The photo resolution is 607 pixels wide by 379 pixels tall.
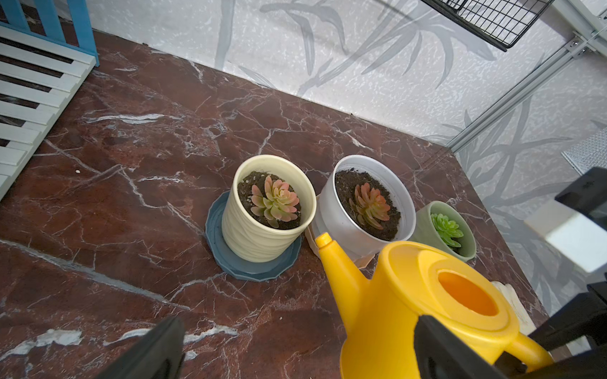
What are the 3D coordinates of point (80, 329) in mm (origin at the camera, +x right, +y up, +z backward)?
(-211, -124, -218)

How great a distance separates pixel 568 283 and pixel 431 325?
809mm

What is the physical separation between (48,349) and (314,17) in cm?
60.7

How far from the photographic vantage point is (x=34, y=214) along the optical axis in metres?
0.248

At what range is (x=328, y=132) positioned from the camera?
57.2 centimetres

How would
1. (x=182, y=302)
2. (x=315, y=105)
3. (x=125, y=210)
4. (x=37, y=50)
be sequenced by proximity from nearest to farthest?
(x=182, y=302) < (x=125, y=210) < (x=37, y=50) < (x=315, y=105)

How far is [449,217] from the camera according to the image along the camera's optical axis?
44.6cm

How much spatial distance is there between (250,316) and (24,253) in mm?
237

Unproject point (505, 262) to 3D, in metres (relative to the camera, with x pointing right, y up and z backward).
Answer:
(0.508, -0.172, -0.614)

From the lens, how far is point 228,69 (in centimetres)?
54.7

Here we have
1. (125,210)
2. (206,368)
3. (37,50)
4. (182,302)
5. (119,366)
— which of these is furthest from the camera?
(37,50)

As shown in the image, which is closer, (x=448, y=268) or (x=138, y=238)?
(x=448, y=268)

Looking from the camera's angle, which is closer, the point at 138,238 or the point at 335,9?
the point at 138,238

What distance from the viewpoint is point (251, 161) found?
0.950 ft

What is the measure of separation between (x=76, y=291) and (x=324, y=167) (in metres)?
0.405

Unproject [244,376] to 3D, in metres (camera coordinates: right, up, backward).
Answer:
(-0.064, -0.190, -0.255)

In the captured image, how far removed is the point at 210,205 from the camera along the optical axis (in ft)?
1.122

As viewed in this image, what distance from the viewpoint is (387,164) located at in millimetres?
609

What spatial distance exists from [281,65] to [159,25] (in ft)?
0.821

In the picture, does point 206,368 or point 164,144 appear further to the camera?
point 164,144

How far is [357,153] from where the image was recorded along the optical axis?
0.579 meters

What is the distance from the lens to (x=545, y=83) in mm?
691

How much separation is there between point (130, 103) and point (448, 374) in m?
0.474
